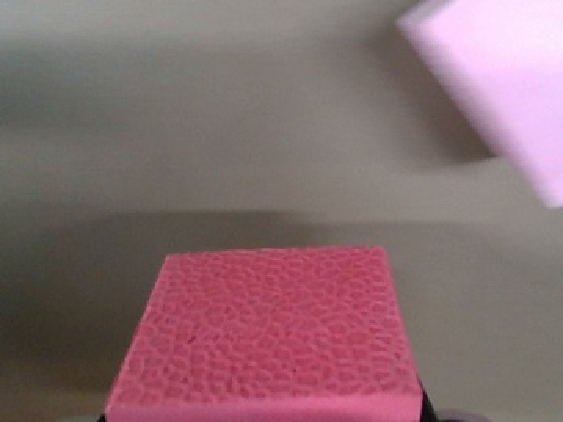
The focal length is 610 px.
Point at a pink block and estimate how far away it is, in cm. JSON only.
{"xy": [262, 408], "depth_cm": 11.0}
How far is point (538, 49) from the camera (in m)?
0.147
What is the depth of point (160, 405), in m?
0.109
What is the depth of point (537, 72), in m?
0.149
